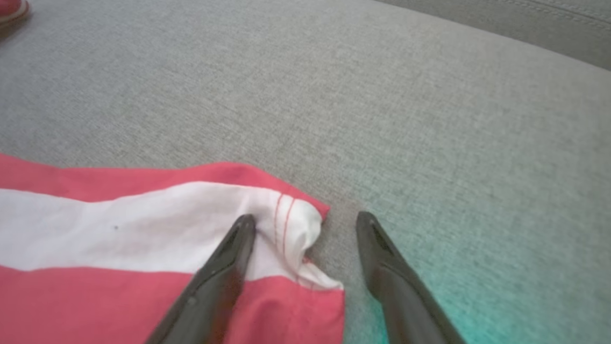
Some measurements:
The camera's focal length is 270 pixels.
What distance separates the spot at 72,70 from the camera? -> Approx. 19.7 cm
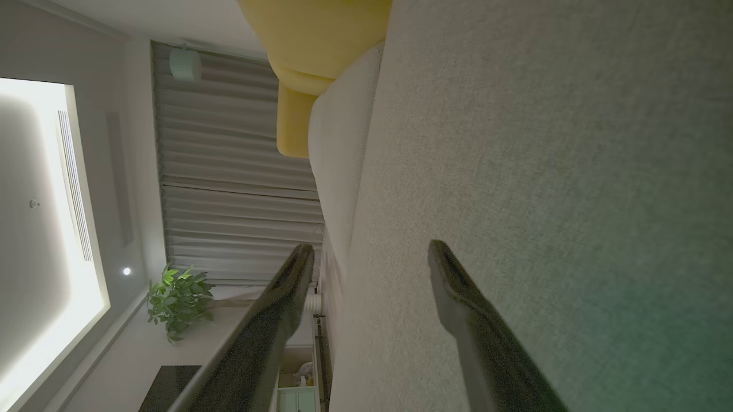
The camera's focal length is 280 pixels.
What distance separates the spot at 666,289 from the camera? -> Approx. 8.1 cm
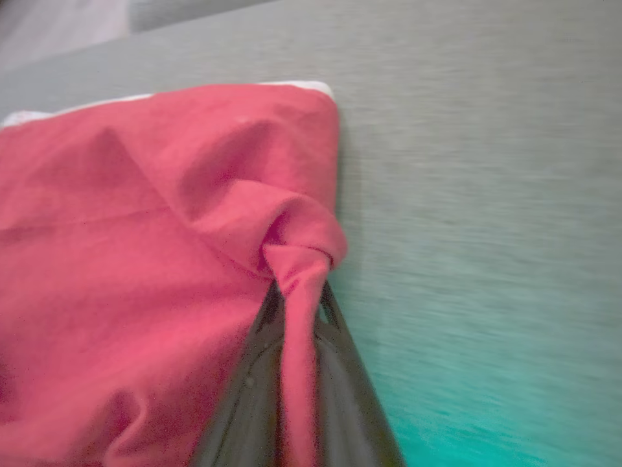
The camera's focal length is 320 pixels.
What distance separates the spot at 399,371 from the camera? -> Approx. 10.1 cm
